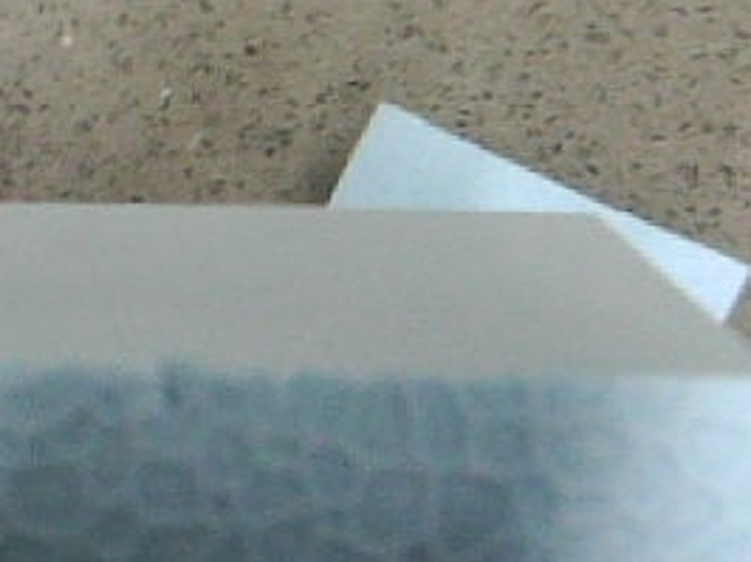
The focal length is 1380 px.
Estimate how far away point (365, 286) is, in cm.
9.8
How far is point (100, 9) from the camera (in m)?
0.287
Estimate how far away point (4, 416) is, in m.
0.078
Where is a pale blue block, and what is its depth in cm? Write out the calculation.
Pixel: (413, 165)
Edges: (353, 153), (746, 267)
Apparent size = √((746 − 353)² + (267 − 153)²) = 409 px
True size ≈ 5.9 cm
Distance = focal length × true size / apparent size = 1380 × 5.9 / 409 = 19.9 cm
